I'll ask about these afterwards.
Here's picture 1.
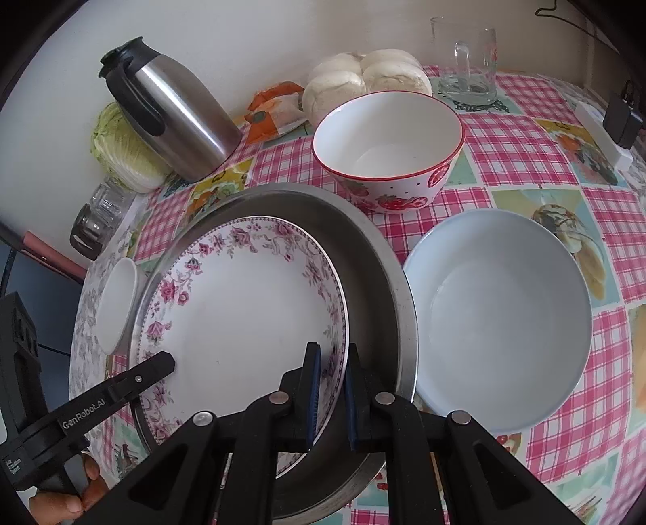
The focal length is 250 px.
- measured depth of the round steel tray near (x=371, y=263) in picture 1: 12.1 centimeters
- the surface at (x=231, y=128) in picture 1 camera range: 31.8 centimeters
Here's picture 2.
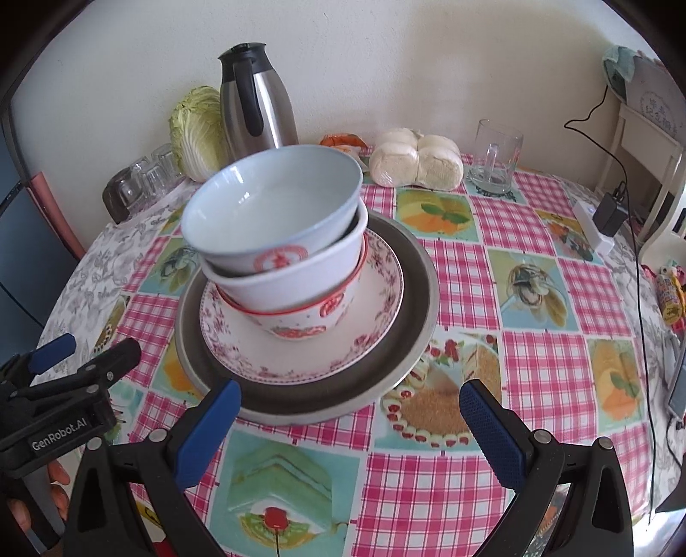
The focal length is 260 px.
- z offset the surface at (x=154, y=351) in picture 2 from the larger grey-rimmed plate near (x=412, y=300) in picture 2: 5.4 centimeters
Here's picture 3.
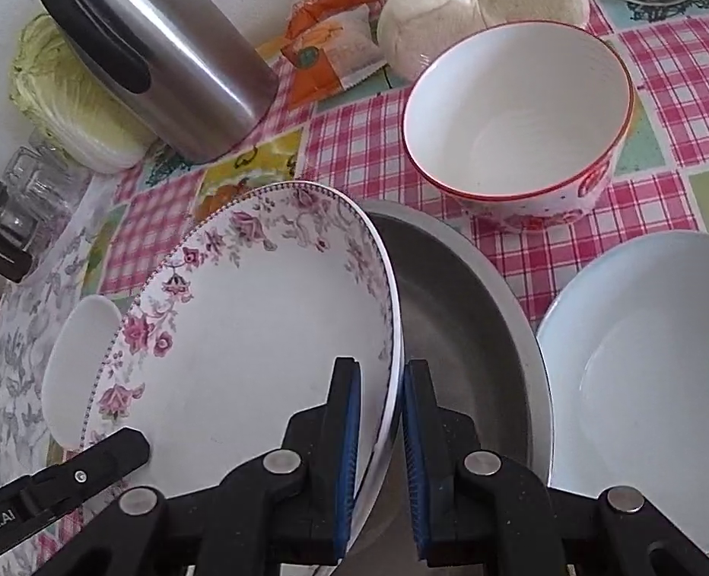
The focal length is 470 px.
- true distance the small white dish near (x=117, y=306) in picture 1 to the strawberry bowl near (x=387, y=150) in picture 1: 34.4 centimeters
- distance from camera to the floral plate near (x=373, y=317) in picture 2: 21.5 centimeters
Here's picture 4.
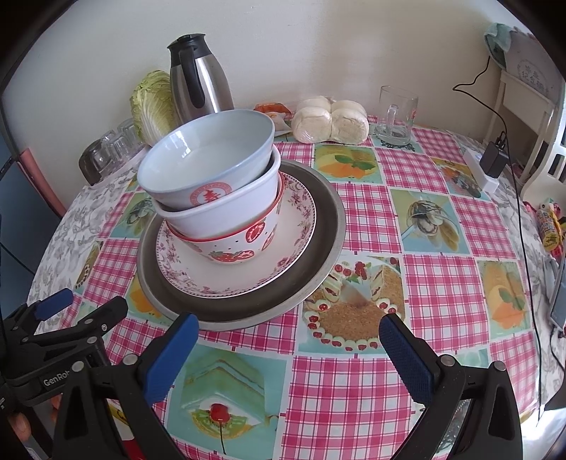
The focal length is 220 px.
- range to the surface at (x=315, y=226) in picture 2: 11.4 centimeters
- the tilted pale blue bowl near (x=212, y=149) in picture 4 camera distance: 17.7 centimeters
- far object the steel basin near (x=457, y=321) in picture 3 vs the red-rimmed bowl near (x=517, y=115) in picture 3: the red-rimmed bowl
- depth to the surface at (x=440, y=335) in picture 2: 24.5 centimeters
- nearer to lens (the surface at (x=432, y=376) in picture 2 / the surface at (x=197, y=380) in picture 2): the surface at (x=197, y=380) in picture 2
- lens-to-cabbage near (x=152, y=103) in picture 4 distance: 34.3 centimeters
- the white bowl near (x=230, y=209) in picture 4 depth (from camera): 14.1 centimeters
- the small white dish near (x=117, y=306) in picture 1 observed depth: 21.7 centimeters
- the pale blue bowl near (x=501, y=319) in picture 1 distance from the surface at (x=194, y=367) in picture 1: 21.5 centimeters
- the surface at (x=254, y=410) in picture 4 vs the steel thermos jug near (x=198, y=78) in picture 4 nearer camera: the surface at (x=254, y=410) in picture 4
